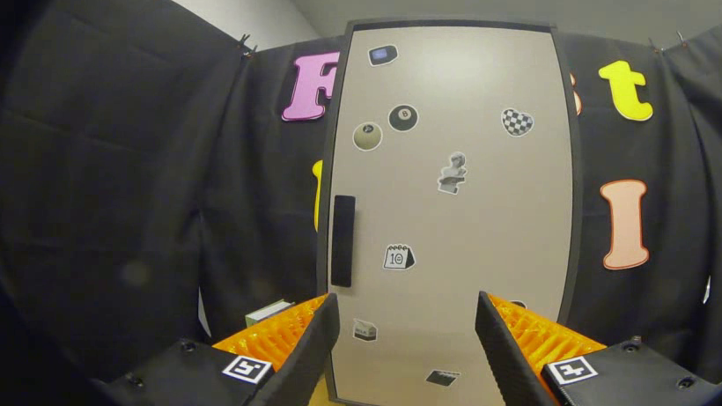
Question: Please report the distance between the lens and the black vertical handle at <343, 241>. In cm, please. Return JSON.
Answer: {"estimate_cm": 41.1}

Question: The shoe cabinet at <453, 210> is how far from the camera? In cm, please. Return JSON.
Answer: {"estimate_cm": 37.6}

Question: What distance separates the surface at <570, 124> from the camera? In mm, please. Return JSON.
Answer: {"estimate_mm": 324}

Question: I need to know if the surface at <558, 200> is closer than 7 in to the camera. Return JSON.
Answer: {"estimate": false}

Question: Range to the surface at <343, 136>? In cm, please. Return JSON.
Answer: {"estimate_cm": 43.2}

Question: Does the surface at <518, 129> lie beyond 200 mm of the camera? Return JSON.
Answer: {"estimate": true}

